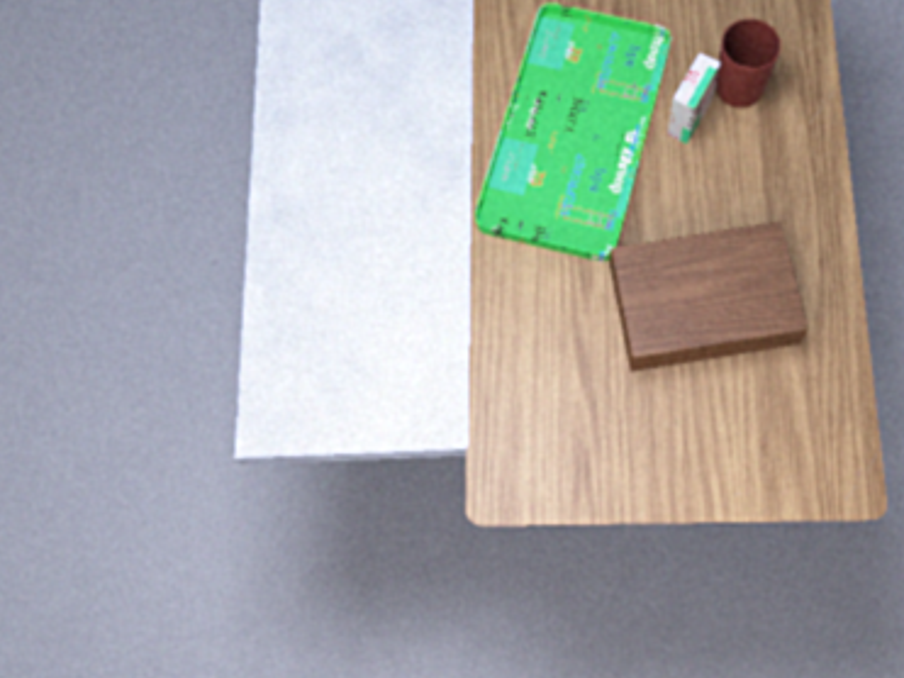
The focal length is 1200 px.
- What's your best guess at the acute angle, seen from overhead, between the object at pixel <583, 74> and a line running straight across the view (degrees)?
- 73°
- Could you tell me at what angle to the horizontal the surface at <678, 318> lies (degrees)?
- 0°
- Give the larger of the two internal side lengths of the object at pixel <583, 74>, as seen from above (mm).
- 246 millimetres
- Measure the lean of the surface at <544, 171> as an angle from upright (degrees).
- 90°
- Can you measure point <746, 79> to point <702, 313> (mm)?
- 228 millimetres
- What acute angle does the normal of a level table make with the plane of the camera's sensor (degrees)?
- 71°
